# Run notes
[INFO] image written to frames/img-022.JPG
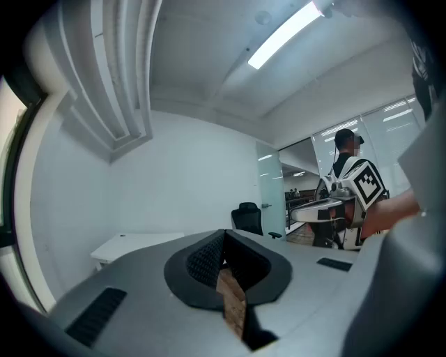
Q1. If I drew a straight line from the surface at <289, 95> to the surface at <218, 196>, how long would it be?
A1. I'd say 2.87 m.

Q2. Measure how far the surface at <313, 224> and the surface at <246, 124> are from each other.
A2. The distance is about 2.73 m.

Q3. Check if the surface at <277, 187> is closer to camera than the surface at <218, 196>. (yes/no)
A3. No

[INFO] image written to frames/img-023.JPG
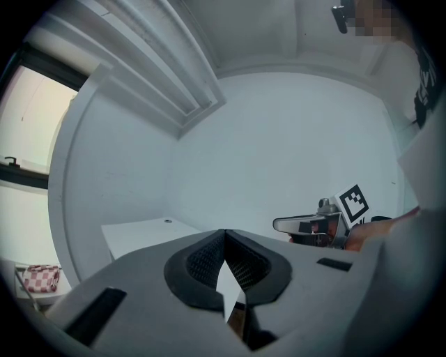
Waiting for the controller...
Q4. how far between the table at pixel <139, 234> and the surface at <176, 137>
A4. It comes to 1.00 m.

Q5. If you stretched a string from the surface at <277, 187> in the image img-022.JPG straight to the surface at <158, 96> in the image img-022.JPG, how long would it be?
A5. That's roughly 3.15 m.

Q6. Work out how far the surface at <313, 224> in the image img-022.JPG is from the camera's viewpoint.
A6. It's roughly 0.18 m from the lens.

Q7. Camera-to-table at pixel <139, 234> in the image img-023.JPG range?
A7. 0.49 m, roughly.

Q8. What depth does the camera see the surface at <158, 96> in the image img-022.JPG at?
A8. 1.42 m from the camera.

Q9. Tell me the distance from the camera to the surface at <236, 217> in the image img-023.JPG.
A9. It's roughly 0.75 m from the lens.

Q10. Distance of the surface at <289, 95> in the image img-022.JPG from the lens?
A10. Approximately 1.93 m.

